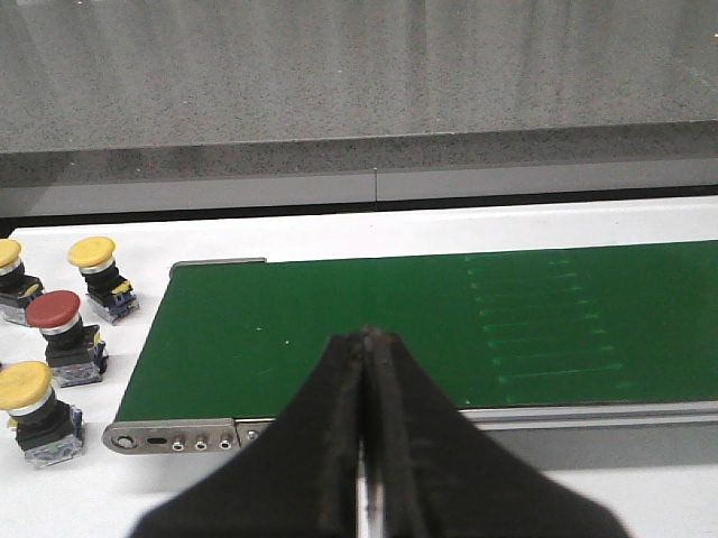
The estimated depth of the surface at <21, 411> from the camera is 35.3 centimeters.
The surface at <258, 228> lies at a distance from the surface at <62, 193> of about 21.9 centimeters.
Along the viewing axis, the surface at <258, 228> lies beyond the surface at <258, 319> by 20.9 centimeters.
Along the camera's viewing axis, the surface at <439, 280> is 42.5 centimeters out.
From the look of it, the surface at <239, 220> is 62.5 centimeters from the camera.
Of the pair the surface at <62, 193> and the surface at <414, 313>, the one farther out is the surface at <62, 193>.
